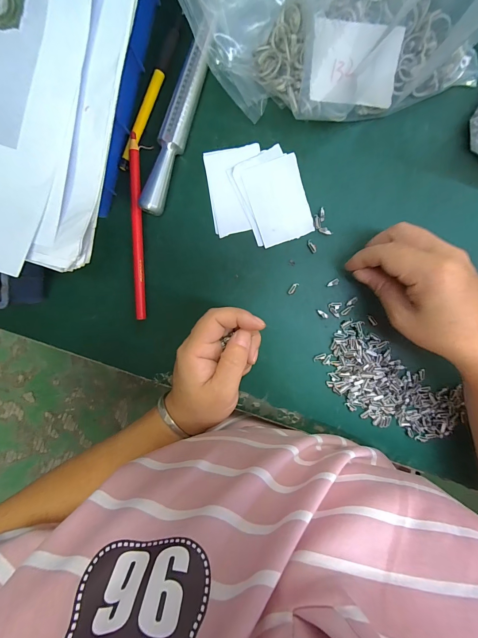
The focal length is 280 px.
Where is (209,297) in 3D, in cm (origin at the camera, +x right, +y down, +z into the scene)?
(-2.9, -2.1, 28.1)

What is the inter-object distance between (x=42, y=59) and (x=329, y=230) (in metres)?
0.238

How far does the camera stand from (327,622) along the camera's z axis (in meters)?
0.123

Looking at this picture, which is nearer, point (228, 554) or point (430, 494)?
point (228, 554)

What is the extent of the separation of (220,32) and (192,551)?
0.374m

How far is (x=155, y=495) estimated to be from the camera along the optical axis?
0.161 meters

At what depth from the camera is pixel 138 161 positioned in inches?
10.16

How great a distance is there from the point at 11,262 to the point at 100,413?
113.8cm

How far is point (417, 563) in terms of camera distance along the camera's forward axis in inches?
6.51

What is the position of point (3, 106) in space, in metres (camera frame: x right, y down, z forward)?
(-0.144, -0.130, 0.173)

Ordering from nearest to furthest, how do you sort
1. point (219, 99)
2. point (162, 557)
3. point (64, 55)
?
1. point (162, 557)
2. point (64, 55)
3. point (219, 99)

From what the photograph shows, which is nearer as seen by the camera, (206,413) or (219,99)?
(206,413)

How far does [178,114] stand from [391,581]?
0.362 meters

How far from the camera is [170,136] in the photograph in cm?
24.6

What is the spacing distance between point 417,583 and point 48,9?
15.41 inches

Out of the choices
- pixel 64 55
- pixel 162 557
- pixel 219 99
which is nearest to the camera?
pixel 162 557

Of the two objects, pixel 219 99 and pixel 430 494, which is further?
pixel 219 99

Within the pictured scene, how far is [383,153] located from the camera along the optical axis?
10.31 inches

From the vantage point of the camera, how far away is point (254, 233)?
0.892ft

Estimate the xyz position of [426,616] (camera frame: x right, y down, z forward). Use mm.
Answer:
(95, 151, 143)

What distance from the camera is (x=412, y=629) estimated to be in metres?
0.138

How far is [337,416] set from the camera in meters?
0.291

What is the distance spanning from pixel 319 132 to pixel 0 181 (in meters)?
0.254
